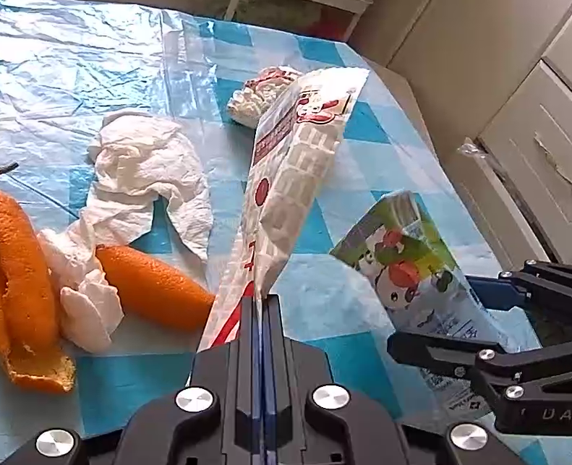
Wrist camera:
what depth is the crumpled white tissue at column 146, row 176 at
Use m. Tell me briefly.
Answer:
Close to 0.241 metres.
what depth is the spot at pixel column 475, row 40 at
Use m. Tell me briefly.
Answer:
Close to 0.828 metres.
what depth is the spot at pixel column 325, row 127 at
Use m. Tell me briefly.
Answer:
Close to 0.137 metres.
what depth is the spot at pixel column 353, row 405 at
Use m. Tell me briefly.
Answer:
Close to 0.081 metres.
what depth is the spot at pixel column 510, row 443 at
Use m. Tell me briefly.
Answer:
Close to 0.248 metres.
